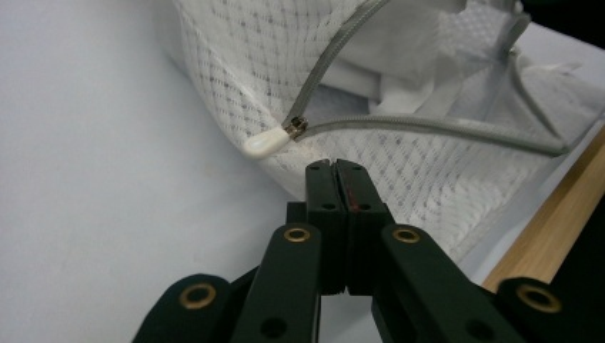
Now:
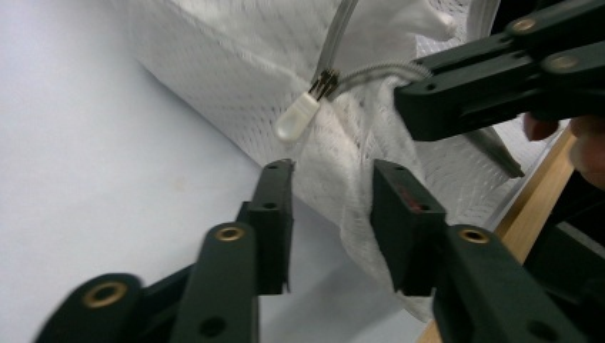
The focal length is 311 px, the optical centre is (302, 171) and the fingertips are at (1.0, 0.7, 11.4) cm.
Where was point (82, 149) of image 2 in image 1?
[117, 140]
